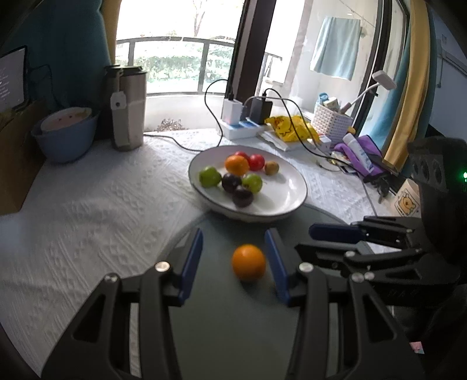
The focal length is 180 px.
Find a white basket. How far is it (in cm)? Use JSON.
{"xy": [329, 123], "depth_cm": 43.5}
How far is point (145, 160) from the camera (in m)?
0.291
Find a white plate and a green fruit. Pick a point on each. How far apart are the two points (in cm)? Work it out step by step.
White plate: at (284, 191), depth ≈ 27.4 cm
Green fruit: at (210, 177), depth ≈ 23.6 cm
Difference in the image plane ≈ 11.4 cm
Depth difference = 27.4 - 23.6 = 3.8 cm
Straight-line distance = sqrt(difference in the image plane^2 + depth difference^2) = sqrt(11.4^2 + 3.8^2) = 12.0 cm
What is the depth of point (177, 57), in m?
1.387
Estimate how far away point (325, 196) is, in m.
0.300
